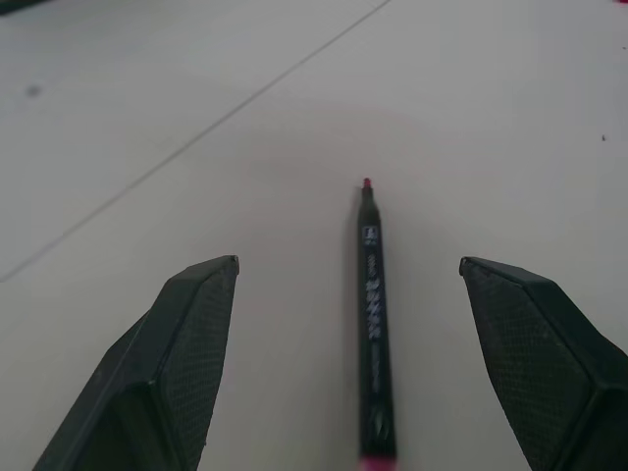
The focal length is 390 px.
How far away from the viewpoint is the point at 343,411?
0.441ft

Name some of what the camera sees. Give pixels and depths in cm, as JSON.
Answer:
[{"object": "marker", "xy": [373, 324], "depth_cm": 14.5}]

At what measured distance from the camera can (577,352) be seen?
0.060 metres

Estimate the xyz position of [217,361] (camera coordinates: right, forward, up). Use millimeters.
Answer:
(-21, 85, -27)

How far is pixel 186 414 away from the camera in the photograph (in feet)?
0.219

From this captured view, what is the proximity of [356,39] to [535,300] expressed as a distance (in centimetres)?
25.5

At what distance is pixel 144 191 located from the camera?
189 mm

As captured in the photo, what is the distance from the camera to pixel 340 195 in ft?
0.622

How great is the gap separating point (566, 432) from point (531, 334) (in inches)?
0.64

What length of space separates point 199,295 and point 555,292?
6.8 cm

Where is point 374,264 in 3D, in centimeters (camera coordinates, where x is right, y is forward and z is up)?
(2.5, 15.9, -1.1)

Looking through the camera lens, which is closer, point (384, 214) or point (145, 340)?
point (145, 340)

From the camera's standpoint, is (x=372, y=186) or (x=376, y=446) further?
(x=372, y=186)

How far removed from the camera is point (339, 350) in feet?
0.481

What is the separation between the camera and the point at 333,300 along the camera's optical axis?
0.158 meters

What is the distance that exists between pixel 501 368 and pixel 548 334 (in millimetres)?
20

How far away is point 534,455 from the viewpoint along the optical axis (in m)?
0.070
